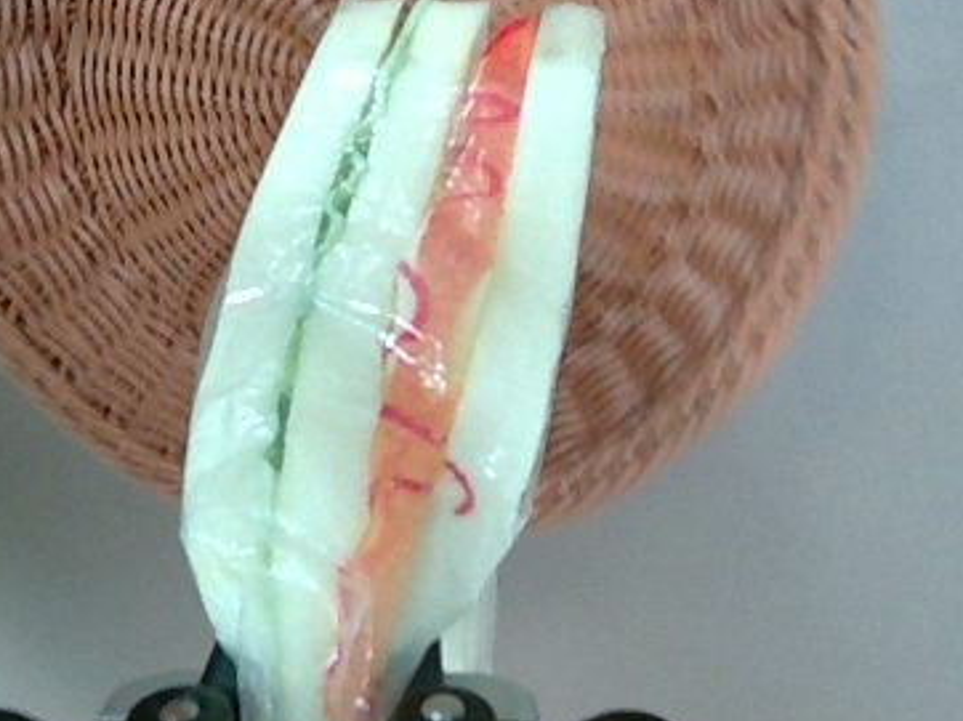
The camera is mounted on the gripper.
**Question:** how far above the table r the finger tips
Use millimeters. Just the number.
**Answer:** 215

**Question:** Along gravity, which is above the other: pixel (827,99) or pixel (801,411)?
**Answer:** pixel (827,99)

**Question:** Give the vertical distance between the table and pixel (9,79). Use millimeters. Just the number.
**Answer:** 27

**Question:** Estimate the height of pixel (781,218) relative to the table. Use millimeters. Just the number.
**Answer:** 49

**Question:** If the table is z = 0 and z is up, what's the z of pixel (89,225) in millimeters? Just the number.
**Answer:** 16

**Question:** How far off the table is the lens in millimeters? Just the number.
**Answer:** 356

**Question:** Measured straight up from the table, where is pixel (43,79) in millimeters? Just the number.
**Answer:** 15

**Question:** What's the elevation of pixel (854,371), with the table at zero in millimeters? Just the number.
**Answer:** 0

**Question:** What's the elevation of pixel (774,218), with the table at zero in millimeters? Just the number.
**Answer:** 46

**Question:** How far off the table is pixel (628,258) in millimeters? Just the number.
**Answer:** 16

